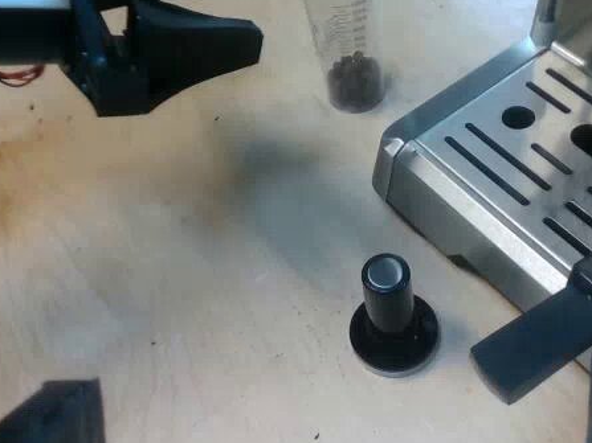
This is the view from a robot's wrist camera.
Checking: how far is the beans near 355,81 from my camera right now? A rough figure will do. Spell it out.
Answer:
Five hundred forty-five millimetres.
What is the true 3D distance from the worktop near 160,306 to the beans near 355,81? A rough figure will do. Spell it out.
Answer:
One hundred ninety-six millimetres.
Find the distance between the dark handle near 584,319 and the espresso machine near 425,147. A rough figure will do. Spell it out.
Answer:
Two hundred seven millimetres.
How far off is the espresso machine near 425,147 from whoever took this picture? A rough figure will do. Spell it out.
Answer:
Four hundred sixty-four millimetres.
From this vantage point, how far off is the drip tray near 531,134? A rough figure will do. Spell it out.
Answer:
Four hundred fifty-eight millimetres.
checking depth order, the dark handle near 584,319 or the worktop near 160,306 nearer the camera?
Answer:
The dark handle.
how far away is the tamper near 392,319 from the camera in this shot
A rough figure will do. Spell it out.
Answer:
Four hundred twenty-two millimetres.
